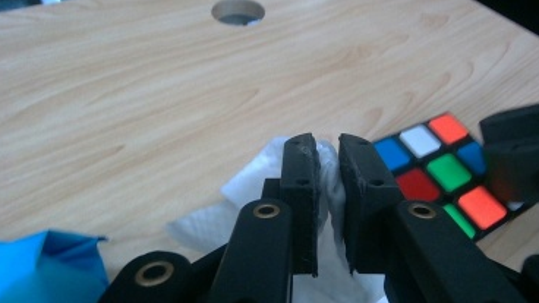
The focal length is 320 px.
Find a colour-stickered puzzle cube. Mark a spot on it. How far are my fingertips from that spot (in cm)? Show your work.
Where the fingertips would meet: pixel (322, 172), depth ≈ 11.4 cm
Colour-stickered puzzle cube: pixel (432, 155), depth ≈ 13.9 cm
Forward = object depth - fingertip depth = 13.9 - 11.4 = 2.5 cm
Right of the fingertips ≈ 5.0 cm
Down from the fingertips ≈ -0.5 cm
Straight-line distance = √(forward² + right² + down²) = √(2.5² + 5.0² + (-0.5)²) = 5.6 cm
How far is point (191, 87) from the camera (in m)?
0.232
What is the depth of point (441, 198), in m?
0.126
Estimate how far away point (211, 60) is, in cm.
25.2
